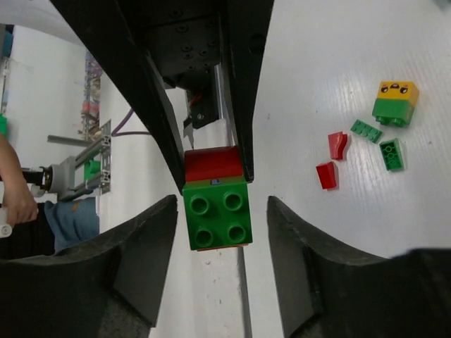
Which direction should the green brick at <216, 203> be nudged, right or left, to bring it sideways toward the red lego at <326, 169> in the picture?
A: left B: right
B: right
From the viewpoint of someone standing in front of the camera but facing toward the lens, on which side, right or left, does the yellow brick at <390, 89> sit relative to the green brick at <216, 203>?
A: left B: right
A: left
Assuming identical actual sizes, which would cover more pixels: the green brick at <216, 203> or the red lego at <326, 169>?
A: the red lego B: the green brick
B: the green brick
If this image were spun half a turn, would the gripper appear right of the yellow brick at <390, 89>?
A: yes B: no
A: yes
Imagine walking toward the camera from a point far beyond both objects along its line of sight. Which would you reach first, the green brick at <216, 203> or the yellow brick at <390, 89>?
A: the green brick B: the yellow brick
B: the yellow brick
